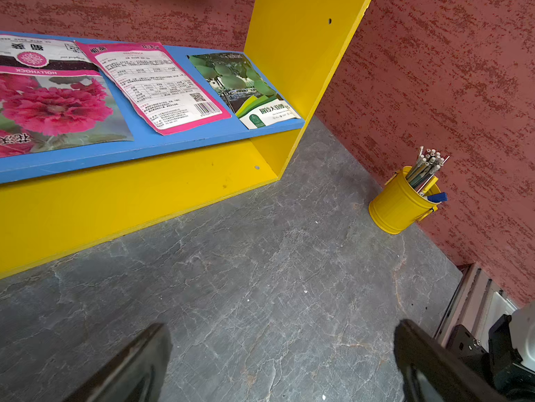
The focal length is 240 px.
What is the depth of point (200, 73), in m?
0.362
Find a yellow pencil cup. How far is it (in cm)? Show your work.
Position in the image: (398, 207)
Endpoints: (375, 223), (416, 192)
Apparent size = √((416 - 375)² + (223 - 192)²) = 51 px
Physical size ≈ 11.0 cm
Distance = focal length · physical size / apparent size = 240 · 11.0 / 51 = 51.8 cm
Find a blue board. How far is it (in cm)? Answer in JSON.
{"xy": [215, 130], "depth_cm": 29.9}
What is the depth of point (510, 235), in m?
0.522
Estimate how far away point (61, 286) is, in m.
0.267
